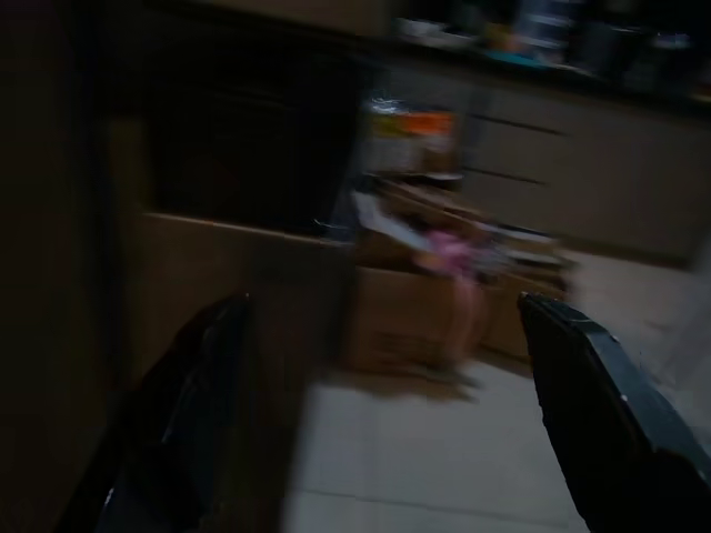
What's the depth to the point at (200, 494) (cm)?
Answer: 7.6 centimeters
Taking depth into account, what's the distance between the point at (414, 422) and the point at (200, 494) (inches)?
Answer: 33.1 inches
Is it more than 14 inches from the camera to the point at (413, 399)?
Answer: Yes
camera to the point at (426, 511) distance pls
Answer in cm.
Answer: 83.9 centimeters
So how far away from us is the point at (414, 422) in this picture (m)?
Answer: 0.862 meters
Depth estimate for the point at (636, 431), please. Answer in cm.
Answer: 6.6 centimeters
